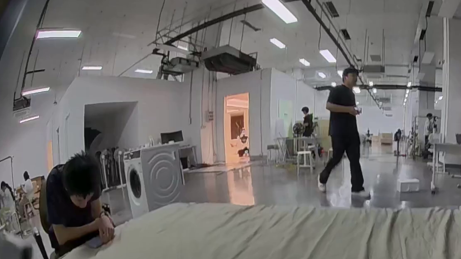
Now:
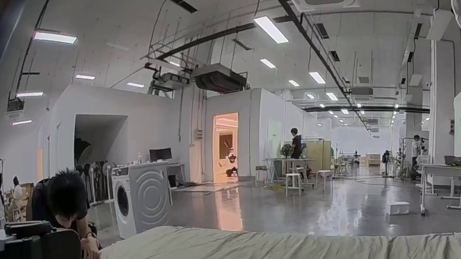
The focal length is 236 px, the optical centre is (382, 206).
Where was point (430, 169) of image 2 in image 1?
[441, 148]
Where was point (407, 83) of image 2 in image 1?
[419, 61]
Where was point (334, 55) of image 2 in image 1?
[345, 33]
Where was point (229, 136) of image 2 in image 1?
[240, 116]
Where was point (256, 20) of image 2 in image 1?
[264, 0]
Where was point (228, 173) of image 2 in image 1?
[239, 153]
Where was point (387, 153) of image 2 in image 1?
[400, 132]
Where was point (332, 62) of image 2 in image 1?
[343, 41]
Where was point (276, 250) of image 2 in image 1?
[284, 220]
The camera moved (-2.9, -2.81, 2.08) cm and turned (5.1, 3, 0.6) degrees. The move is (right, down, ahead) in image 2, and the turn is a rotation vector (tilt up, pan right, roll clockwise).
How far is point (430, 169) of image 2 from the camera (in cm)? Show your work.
Match in image 1: (441, 148)
Lens distortion: small
With the camera's turn undone = (441, 148) rotated by (-5.1, -3, -0.6) degrees = (427, 170)
Disparity in x = 427 - 430 = -3 px, too small to triangulate
Depth by eye ≈ 333.2 cm
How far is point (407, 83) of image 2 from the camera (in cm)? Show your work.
Match in image 1: (419, 61)
Lens distortion: too large to triangulate
Depth by eye ≈ 689.8 cm
